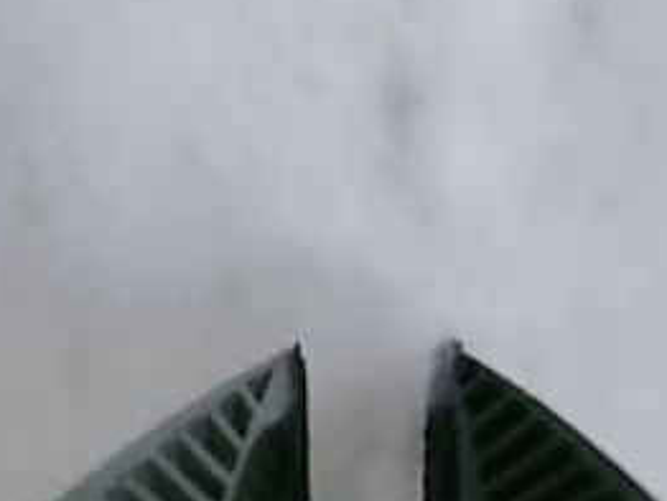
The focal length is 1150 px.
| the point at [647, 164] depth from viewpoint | 15 centimeters |
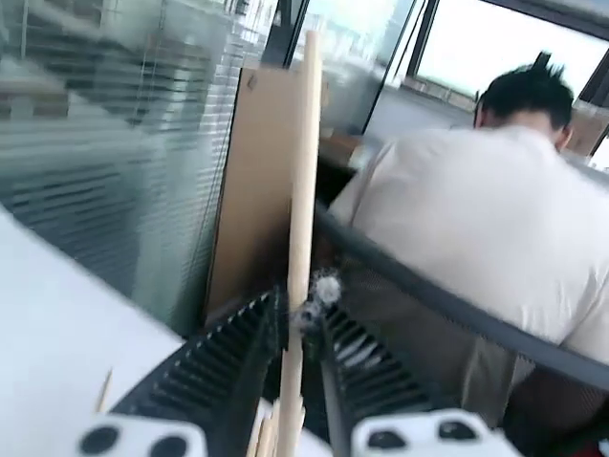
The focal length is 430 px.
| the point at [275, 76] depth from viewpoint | 117 centimeters |
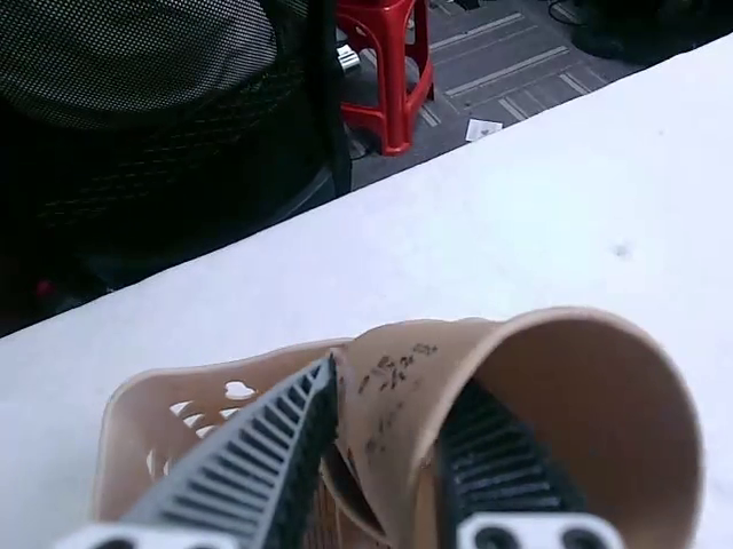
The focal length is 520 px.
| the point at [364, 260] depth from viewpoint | 40 centimeters |
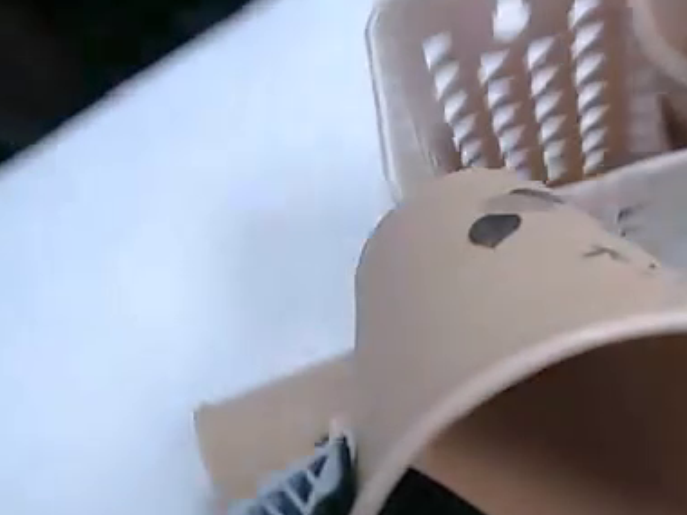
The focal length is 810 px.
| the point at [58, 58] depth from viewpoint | 135 centimeters |
